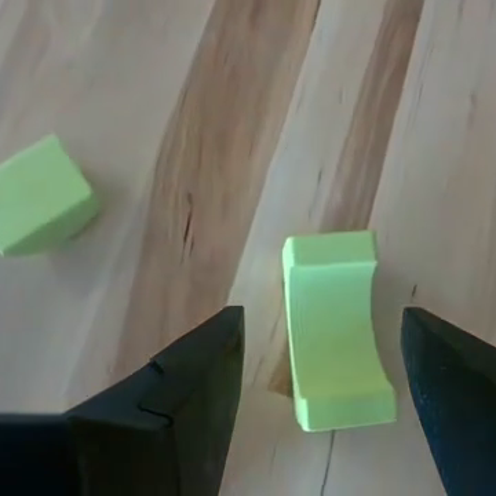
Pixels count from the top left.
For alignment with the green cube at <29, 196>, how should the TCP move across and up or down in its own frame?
Left by 100 millimetres and up by 21 millimetres
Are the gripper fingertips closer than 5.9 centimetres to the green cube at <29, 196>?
No
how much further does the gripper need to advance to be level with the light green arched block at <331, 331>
~31 millimetres
